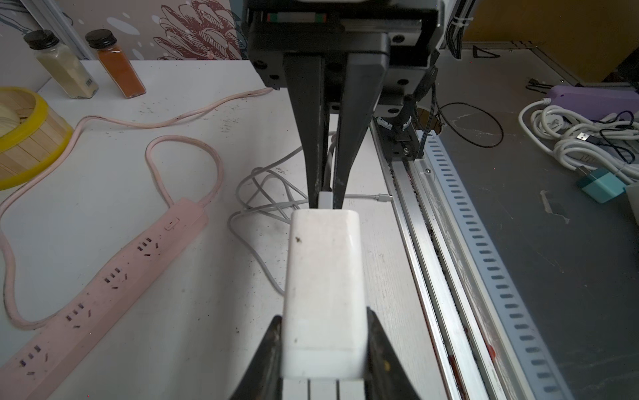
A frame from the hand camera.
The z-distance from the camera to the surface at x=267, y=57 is 11.6 cm.
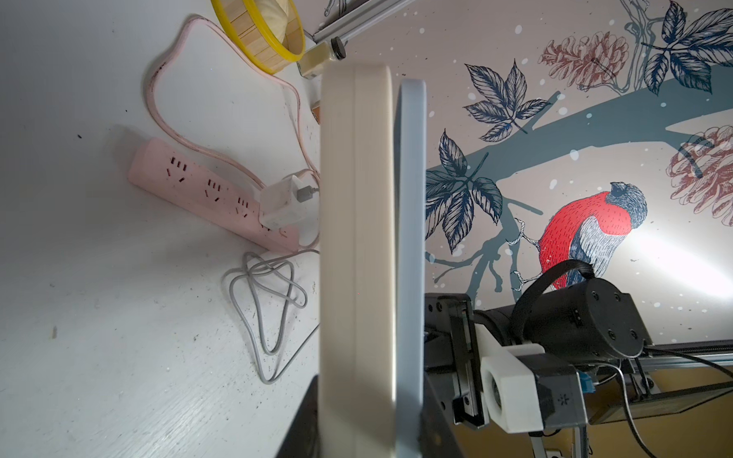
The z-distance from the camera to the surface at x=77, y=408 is 20.0 cm.
